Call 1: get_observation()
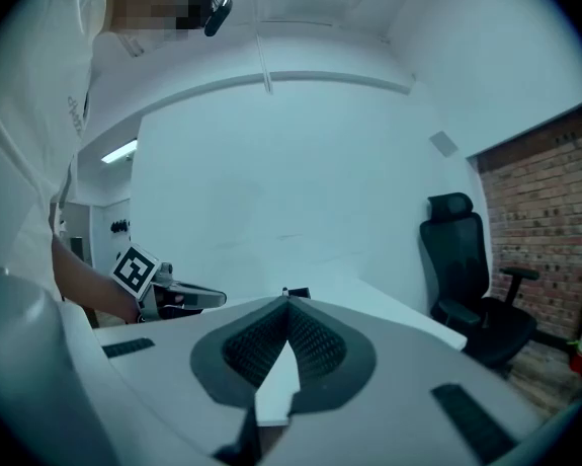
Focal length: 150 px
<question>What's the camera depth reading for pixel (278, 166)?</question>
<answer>about 77.3 centimeters</answer>
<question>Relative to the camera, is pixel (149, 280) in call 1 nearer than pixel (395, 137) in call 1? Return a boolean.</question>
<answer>true</answer>
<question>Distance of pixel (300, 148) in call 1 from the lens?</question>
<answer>about 78.3 centimeters</answer>
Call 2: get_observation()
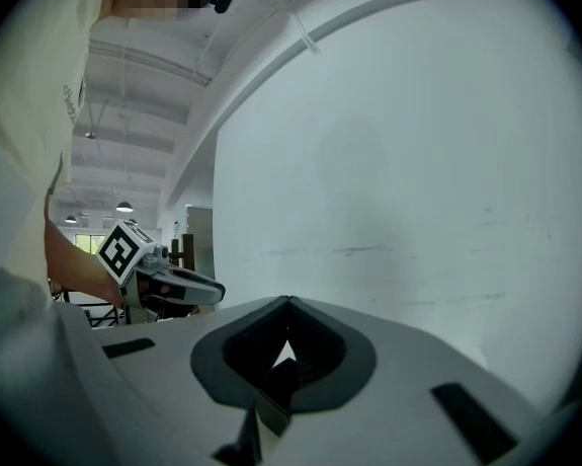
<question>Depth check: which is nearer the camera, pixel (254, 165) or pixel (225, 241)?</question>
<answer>pixel (254, 165)</answer>
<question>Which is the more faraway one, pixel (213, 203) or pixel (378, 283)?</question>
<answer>pixel (213, 203)</answer>
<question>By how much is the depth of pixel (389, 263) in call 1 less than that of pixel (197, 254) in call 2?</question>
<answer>348.4 centimeters</answer>
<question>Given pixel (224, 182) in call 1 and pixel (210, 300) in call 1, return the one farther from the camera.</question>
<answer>pixel (224, 182) in call 1</answer>
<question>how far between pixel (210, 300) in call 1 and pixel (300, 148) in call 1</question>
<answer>about 82.5 centimeters</answer>
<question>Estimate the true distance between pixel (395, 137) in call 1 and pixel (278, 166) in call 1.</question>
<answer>about 85.0 centimeters</answer>
